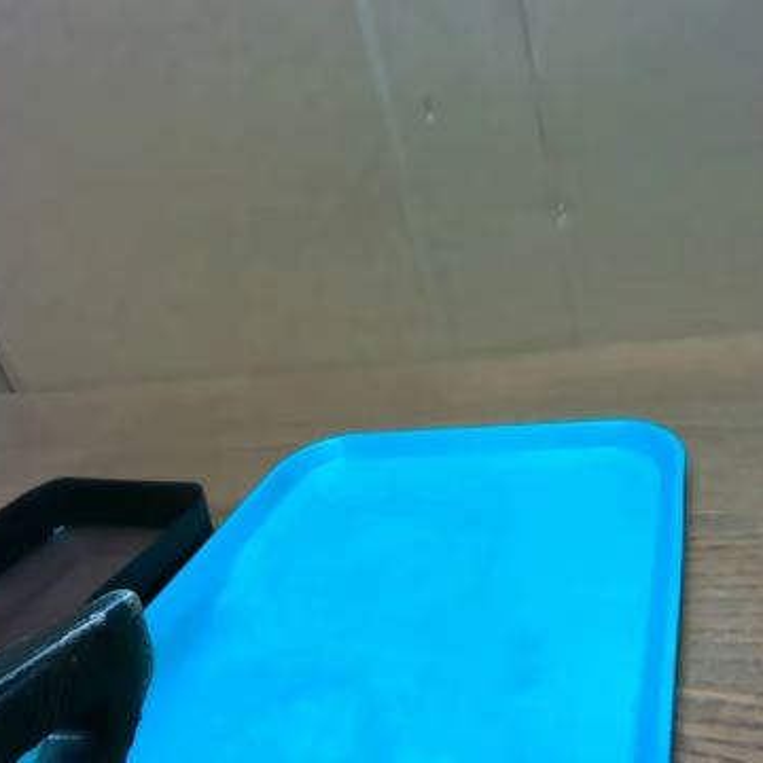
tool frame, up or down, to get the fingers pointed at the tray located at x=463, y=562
Down
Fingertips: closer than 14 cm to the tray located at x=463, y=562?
No
